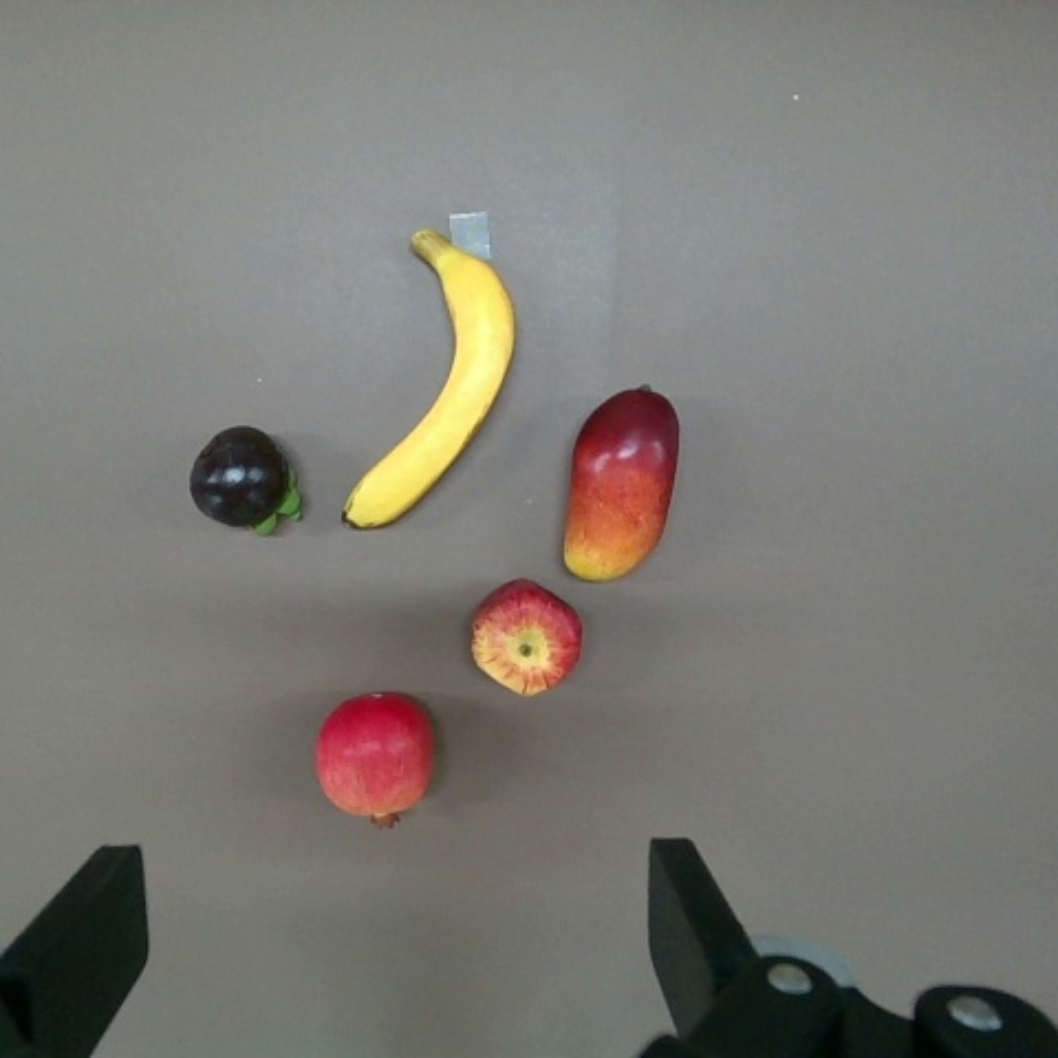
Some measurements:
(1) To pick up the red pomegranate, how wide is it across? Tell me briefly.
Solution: Looks like 3 inches.
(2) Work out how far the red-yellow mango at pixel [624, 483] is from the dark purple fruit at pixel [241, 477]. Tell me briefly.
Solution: Somewhere around 9 inches.
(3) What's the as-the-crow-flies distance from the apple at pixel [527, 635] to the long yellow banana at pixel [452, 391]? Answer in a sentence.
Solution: It comes to 6 inches.
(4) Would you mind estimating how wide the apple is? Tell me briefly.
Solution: roughly 3 inches
